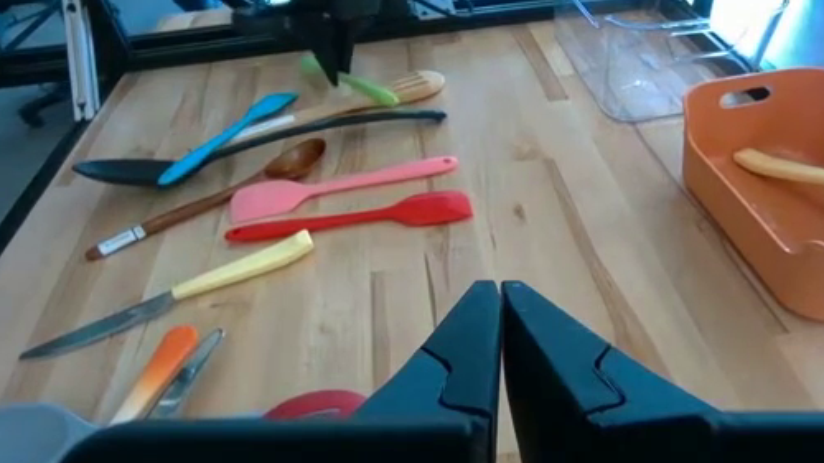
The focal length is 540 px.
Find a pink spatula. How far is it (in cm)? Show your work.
Pixel: (267, 198)
Edge pixels: (230, 208), (430, 158)
Apparent size = √((430 − 230)² + (208 − 158)²) = 206 px
True size ≈ 18.6 cm
Depth = focal length × true size ÷ apparent size = 540 × 18.6 ÷ 206 = 48.8 cm
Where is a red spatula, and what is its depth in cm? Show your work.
Pixel: (435, 206)
Edge pixels: (226, 234), (468, 203)
Apparent size = √((468 − 226)² + (234 − 203)²) = 244 px
True size ≈ 20.6 cm
Depth = focal length × true size ÷ apparent size = 540 × 20.6 ÷ 244 = 45.6 cm
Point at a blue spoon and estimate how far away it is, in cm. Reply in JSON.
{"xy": [274, 102], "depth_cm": 60.2}
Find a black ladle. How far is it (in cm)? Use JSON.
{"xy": [124, 172], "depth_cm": 49.1}
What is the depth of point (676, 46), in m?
0.649
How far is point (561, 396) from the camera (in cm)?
6.9
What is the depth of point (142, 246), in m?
0.454
